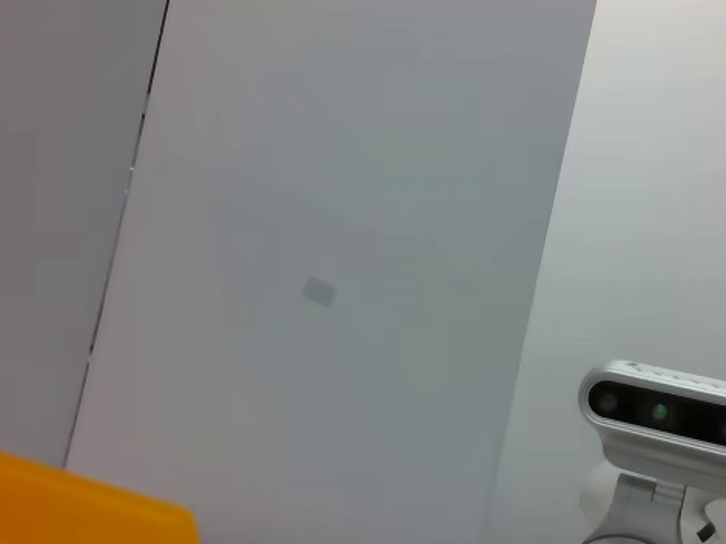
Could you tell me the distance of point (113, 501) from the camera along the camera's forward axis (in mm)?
526

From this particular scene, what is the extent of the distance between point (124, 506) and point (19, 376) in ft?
1.05

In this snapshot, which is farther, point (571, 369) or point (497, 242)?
point (571, 369)

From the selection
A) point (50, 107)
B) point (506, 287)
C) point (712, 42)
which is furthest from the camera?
point (712, 42)

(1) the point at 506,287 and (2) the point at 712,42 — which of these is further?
(2) the point at 712,42

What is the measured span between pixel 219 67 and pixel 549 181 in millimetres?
338

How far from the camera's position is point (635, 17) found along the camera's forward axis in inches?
100.13

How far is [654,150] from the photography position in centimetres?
254.2

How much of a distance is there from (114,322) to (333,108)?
0.30 m

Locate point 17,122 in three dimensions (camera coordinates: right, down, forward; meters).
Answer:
(-0.262, -0.113, 0.728)

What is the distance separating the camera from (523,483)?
8.901ft

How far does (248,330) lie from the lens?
91.2 cm

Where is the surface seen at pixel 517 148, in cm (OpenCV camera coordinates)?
(14.9, -11.9, 91.2)

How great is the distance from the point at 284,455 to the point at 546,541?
2.00m

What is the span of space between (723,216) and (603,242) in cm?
31.8

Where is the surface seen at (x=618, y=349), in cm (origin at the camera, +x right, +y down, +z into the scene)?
(70.4, 21.3, 257.7)

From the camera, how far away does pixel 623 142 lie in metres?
2.55

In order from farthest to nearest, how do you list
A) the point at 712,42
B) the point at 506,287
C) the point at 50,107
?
the point at 712,42
the point at 506,287
the point at 50,107

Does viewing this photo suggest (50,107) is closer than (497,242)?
Yes

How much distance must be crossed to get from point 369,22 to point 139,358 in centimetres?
39.5

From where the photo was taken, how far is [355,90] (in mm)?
921

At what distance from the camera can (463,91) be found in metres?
0.92

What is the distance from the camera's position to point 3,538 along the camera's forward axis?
0.55m
